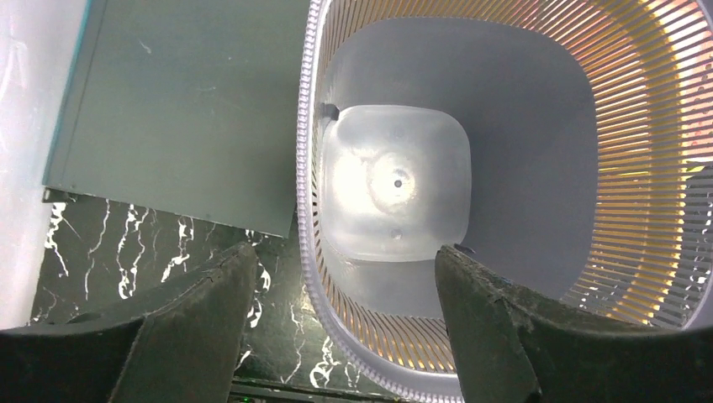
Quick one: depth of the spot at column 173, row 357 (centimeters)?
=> 7.9 centimeters
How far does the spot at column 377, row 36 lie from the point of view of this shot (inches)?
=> 11.1 inches
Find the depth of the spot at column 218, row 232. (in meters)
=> 0.482 meters
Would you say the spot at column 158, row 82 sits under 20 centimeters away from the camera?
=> No
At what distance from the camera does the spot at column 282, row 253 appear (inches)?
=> 19.4 inches
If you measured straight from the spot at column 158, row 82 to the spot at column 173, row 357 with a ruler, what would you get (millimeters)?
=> 436 millimeters
